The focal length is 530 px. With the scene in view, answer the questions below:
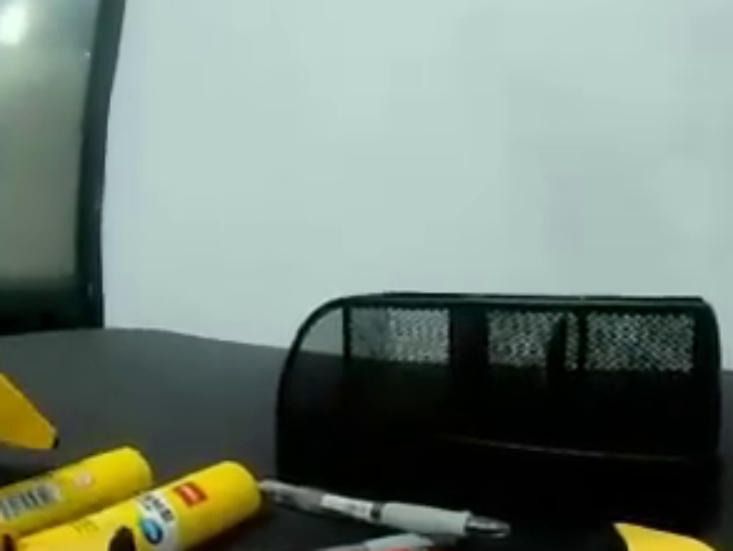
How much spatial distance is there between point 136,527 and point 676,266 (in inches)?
21.73

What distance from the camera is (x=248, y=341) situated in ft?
2.699

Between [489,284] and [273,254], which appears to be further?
[273,254]

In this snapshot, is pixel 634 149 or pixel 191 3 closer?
pixel 634 149

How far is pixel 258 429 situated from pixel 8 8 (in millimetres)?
1047

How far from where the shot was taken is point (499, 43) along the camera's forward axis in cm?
60.6

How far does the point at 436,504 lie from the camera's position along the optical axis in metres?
0.240

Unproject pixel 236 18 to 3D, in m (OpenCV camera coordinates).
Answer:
(-0.229, -0.450, 0.833)

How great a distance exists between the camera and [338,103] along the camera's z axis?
727 mm

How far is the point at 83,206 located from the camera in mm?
1028

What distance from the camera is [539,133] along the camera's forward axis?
0.586 metres

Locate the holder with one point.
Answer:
(504, 374)

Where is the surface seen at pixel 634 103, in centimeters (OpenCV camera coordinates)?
(30.2, -19.7, 52.4)

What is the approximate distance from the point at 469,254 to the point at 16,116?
92.7cm

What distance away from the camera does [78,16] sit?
3.203 feet

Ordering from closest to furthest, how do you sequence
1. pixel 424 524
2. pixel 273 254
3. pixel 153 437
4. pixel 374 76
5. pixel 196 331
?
pixel 424 524 < pixel 153 437 < pixel 374 76 < pixel 273 254 < pixel 196 331

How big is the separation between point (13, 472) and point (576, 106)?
63.3 centimetres

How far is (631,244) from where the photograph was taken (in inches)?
21.02
